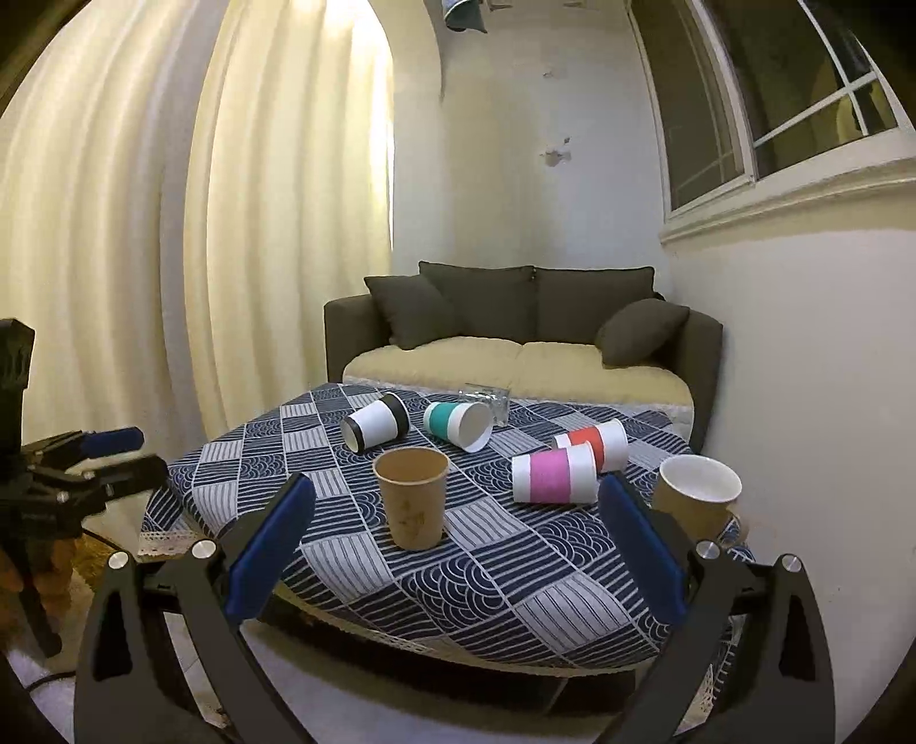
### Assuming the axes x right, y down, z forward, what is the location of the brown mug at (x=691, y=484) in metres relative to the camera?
0.273, 0.119, 0.323

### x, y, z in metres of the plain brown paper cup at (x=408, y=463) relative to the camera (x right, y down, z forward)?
-0.045, 0.083, 0.342

